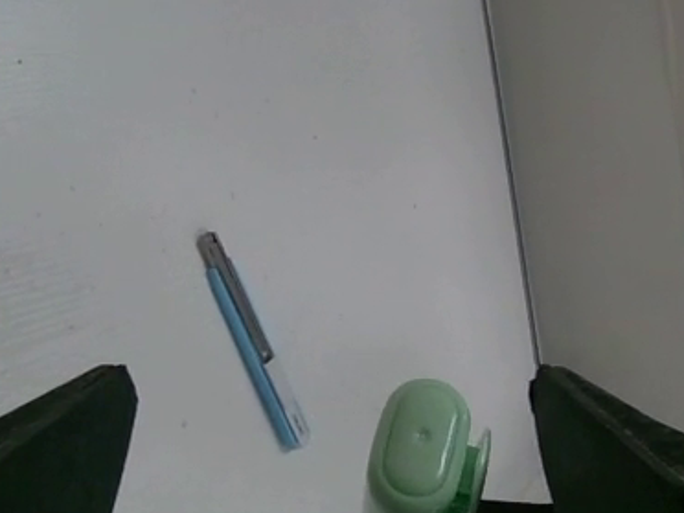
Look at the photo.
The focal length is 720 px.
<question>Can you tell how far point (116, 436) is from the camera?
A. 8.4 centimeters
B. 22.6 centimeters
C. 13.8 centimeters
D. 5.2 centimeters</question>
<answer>C</answer>
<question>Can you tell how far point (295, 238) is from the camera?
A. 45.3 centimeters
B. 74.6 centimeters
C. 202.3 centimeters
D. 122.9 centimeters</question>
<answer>A</answer>
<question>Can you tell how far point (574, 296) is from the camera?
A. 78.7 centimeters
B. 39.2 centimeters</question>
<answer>A</answer>
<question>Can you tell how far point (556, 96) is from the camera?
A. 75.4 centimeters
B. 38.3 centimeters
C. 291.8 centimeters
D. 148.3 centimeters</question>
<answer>A</answer>
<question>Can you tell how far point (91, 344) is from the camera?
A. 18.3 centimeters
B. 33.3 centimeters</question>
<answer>B</answer>
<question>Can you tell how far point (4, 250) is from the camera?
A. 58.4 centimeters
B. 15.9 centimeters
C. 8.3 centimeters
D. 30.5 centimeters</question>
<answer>D</answer>
